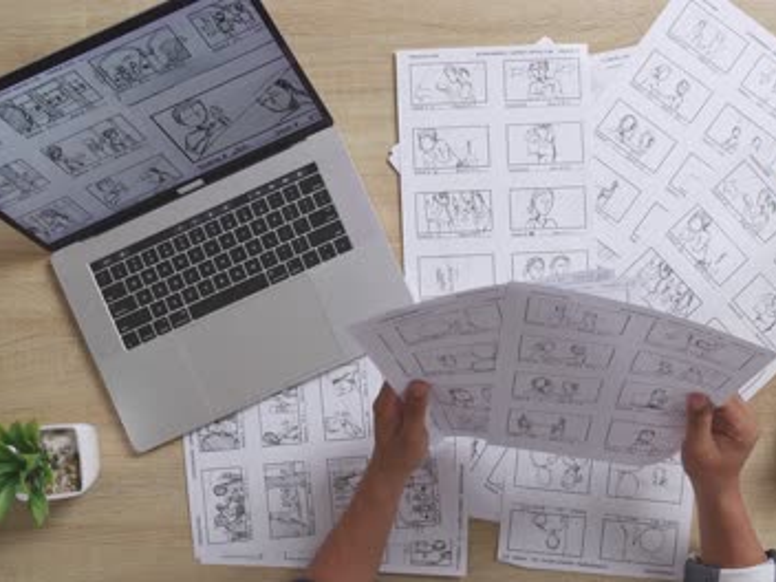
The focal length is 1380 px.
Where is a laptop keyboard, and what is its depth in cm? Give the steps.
Pixel: (221, 256)
Edge pixels: (109, 307), (333, 206)
Span in pixels = √((333 - 109)² + (307 - 206)²) = 246 px
Physical span ≈ 24.9 cm
Distance from the camera = focal length × physical span / span in pixels = 1380 × 24.9 / 246 = 139.7 cm
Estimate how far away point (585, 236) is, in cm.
142.3
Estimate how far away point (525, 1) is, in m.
1.427
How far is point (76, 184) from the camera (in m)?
1.314
